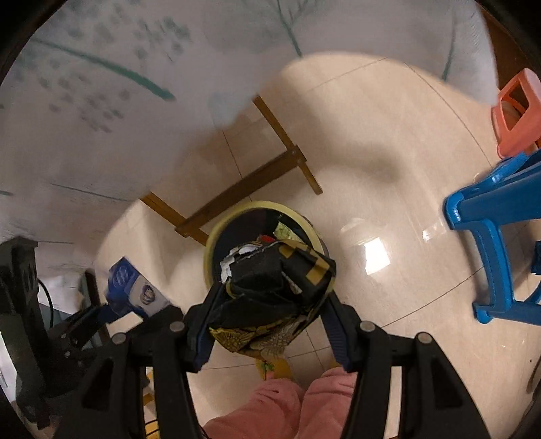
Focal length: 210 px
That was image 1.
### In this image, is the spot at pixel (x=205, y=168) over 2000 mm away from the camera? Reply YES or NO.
NO

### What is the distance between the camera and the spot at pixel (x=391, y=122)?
~490 mm

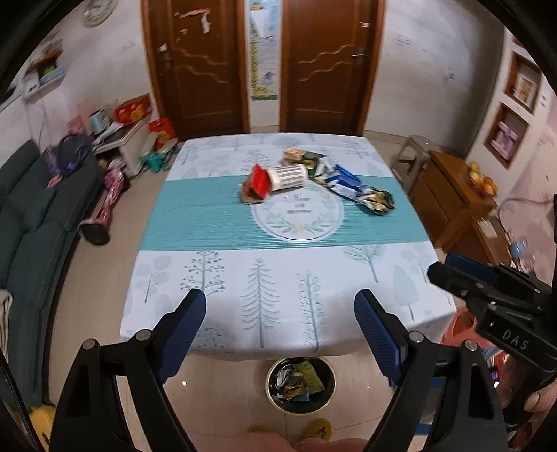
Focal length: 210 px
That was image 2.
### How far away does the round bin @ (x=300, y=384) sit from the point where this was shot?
~700 mm

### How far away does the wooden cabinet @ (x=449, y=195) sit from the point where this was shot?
~1002 mm

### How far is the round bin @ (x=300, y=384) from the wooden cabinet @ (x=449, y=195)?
~1325 mm

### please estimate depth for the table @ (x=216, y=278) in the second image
~367 mm

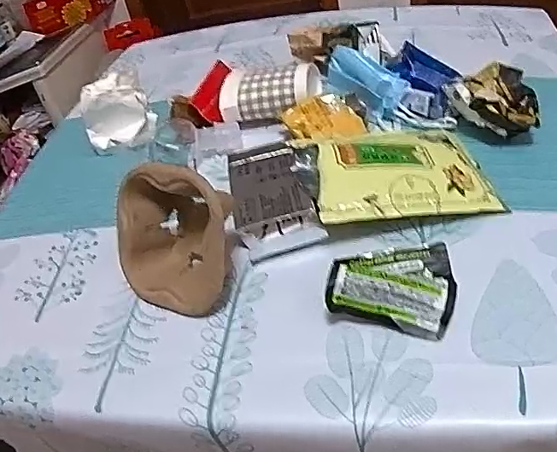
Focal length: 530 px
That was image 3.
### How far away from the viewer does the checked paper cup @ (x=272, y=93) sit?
~497 mm

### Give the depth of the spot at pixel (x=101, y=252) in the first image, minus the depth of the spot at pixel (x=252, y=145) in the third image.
663 mm

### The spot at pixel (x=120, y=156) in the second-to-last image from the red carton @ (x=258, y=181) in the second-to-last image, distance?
~1798 mm

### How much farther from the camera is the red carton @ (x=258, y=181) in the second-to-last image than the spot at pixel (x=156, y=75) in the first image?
386 mm

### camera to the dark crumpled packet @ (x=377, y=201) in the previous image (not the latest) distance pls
~424 mm

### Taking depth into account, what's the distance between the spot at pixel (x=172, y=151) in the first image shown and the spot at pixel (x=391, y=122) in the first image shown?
~628 mm

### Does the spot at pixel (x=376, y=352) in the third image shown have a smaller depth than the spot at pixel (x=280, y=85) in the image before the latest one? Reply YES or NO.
YES

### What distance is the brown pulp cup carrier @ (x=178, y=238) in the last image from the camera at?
~403 mm

